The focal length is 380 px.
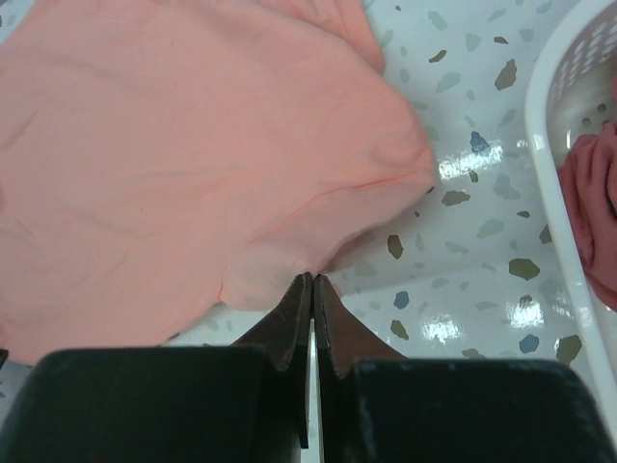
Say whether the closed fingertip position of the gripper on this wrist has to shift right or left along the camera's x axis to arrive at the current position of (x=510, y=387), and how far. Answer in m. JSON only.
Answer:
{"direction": "right", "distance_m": 0.018}

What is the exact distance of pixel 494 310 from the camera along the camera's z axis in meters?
0.294

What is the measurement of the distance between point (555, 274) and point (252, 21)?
0.335 m

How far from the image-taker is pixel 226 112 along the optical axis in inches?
14.63

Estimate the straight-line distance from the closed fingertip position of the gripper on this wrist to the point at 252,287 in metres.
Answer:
0.191

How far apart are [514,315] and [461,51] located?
208 mm

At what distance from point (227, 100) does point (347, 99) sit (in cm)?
12.8

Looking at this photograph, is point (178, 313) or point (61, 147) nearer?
point (178, 313)

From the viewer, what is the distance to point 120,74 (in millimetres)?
423

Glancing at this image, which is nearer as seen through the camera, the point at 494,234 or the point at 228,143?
the point at 494,234

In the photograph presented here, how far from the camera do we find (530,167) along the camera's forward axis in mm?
278

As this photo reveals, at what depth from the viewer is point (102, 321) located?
45.4 centimetres

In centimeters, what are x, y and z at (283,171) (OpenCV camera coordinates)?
(-3.0, -6.1, 34.9)

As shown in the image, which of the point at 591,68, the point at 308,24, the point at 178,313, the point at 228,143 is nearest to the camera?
the point at 591,68

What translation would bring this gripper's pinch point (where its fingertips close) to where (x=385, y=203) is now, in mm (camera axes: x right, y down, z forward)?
(53, -44, 138)

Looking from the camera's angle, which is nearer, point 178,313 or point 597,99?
point 597,99

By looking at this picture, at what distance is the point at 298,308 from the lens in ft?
0.343

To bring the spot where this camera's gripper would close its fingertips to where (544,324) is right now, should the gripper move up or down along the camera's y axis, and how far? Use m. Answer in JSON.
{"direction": "down", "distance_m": 0.047}

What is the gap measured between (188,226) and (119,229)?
10.3 cm

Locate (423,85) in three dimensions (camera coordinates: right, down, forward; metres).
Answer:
(0.086, -0.122, 0.303)

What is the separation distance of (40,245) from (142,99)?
25.0 centimetres

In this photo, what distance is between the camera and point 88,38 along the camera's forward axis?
439 mm

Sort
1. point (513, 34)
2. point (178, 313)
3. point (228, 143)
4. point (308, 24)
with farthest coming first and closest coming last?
point (178, 313), point (228, 143), point (308, 24), point (513, 34)

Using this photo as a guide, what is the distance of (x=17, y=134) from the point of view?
497 millimetres

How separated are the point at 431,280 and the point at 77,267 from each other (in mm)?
422

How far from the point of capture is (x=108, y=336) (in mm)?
452

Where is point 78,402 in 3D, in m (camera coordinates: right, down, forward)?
(-0.020, 0.014, 0.031)
